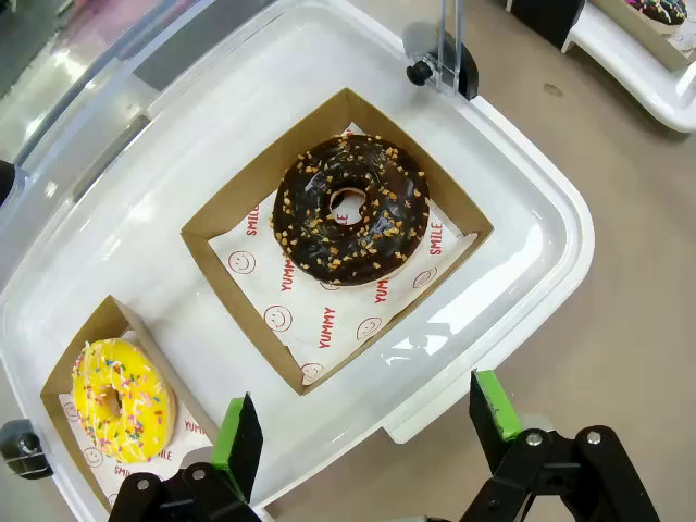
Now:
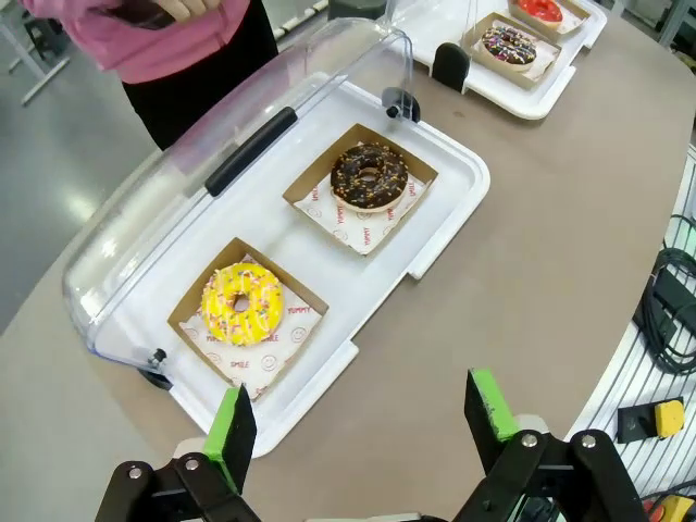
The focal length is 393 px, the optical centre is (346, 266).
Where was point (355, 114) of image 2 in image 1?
[354, 62]
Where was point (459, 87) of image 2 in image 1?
[558, 39]
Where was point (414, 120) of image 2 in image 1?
[464, 92]
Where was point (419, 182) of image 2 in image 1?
[453, 227]
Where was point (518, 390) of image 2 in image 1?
out of view
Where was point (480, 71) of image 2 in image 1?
[597, 19]
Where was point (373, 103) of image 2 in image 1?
[388, 47]
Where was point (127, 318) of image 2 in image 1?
[15, 363]
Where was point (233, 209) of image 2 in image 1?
[131, 228]
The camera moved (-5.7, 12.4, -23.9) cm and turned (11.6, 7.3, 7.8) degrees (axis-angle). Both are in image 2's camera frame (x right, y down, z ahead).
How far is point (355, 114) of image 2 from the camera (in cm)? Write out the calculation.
Same point in image 1: (354, 62)
Lens distortion: too large to triangulate
Depth by eye ≈ 52.6 cm
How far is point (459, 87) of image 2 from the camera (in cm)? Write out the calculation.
Same point in image 1: (558, 39)
Lens distortion: too large to triangulate
Depth by eye ≈ 52.7 cm
